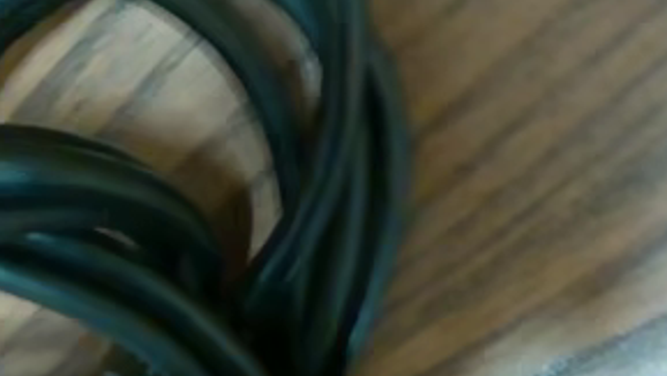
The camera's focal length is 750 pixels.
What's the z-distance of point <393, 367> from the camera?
around 9.8 cm

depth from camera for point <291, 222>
around 8.3 cm

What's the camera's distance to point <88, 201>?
around 7.8 cm

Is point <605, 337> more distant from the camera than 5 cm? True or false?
true

